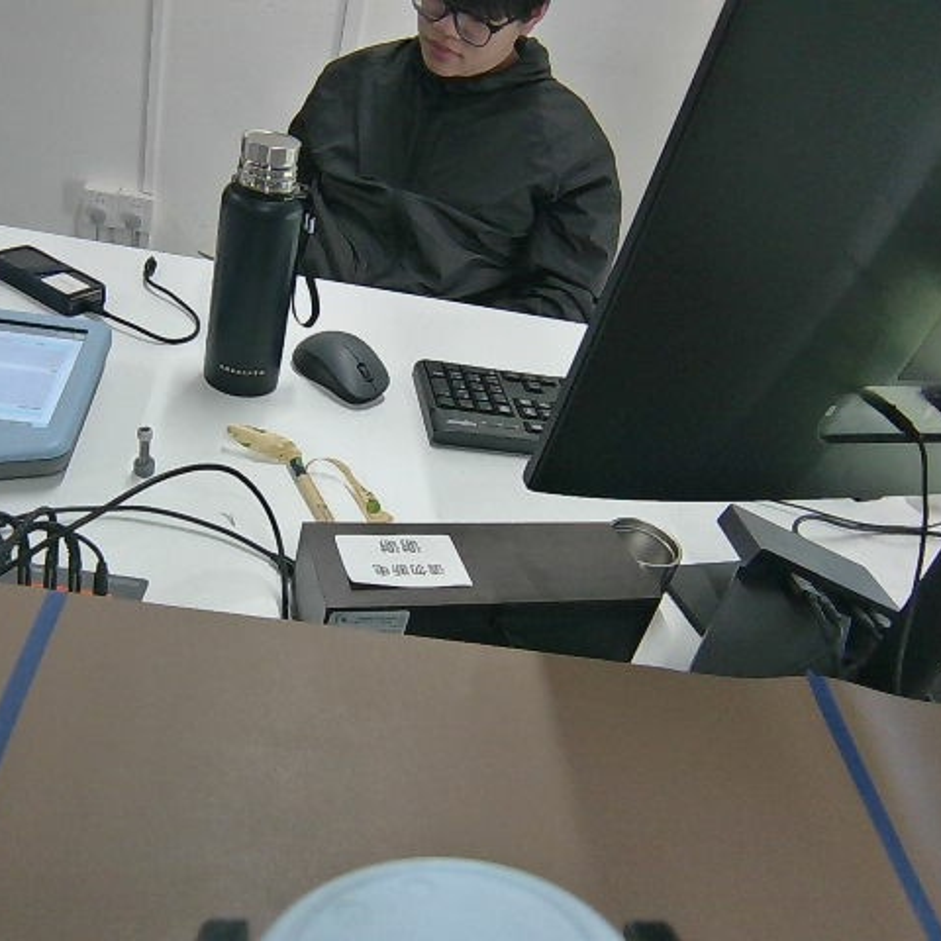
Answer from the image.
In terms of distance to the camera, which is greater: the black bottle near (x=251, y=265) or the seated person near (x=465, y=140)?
the seated person

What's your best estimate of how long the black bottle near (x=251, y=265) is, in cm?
approximately 22.9 cm

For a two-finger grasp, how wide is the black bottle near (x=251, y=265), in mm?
approximately 66 mm

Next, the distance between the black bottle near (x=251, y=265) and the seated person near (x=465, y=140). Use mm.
approximately 697 mm

